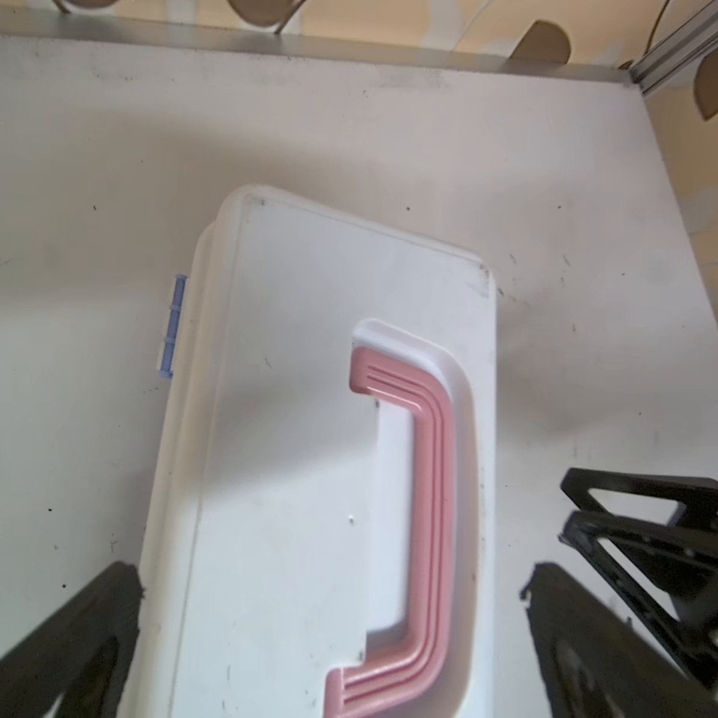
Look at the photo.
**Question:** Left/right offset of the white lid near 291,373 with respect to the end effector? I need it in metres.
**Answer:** Left by 0.015 metres.

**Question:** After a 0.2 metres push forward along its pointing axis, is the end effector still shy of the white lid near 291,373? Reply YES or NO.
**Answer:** NO.

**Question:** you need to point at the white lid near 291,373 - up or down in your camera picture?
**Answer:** Up.

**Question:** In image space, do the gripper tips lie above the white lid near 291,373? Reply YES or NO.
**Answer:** NO.

